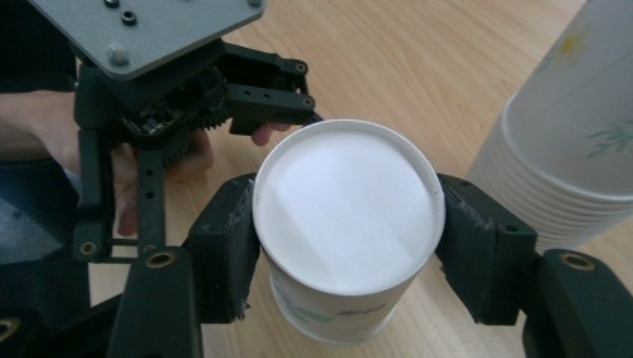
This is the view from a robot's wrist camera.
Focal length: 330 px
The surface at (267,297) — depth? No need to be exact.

From the lens, the surface at (267,297) is about 9 in away.

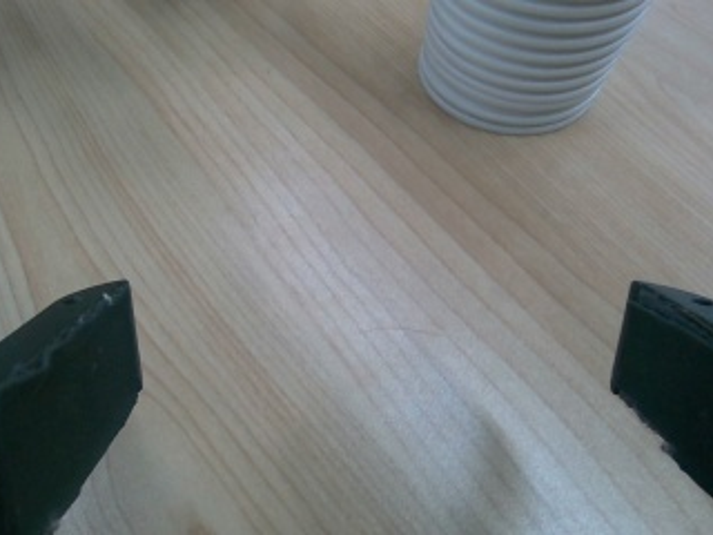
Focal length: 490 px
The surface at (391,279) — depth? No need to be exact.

From the lens, the surface at (391,279) is about 6 in away.

